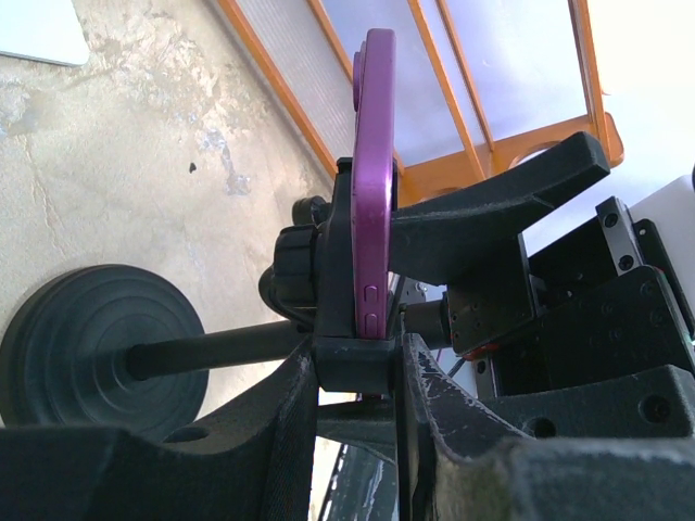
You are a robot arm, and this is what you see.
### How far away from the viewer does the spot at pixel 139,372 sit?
25.6 cm

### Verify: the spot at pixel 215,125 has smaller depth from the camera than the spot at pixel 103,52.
No

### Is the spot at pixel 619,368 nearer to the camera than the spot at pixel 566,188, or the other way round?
The spot at pixel 619,368

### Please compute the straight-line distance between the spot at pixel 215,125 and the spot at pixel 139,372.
21.1 cm

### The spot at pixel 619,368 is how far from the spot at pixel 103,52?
33.4 cm

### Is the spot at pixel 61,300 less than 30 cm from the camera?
Yes

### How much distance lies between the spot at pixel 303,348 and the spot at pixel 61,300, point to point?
17.0 cm

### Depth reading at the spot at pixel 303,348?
13.1 cm

